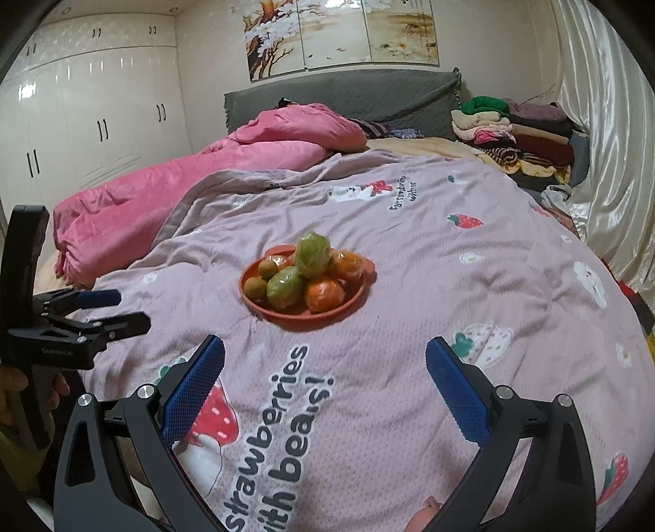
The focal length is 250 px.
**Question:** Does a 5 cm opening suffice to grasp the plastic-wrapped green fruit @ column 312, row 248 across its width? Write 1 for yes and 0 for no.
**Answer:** 1

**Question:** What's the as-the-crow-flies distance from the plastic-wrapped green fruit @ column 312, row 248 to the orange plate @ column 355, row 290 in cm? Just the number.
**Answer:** 6.9

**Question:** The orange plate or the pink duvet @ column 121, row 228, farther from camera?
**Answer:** pink duvet

